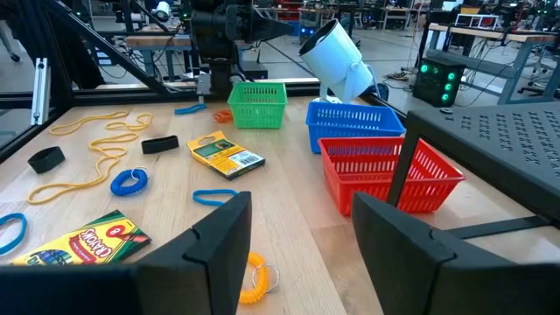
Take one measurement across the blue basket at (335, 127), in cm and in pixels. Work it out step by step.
True size ≈ 15.5 cm
Edge pixels: (309, 128), (394, 114)
Apparent size = sqrt((394 - 309)^2 + (128 - 114)^2) = 86 px
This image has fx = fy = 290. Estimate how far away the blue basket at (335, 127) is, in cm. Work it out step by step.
Distance = focal length * true size / apparent size = 290 * 15.5 / 86 = 52.3 cm
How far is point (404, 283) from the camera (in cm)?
7.2
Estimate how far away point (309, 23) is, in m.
4.819
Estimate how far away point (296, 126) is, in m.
0.583
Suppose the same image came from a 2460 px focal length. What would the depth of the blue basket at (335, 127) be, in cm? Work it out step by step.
Distance = focal length * true size / apparent size = 2460 * 15.5 / 86 = 443.4 cm
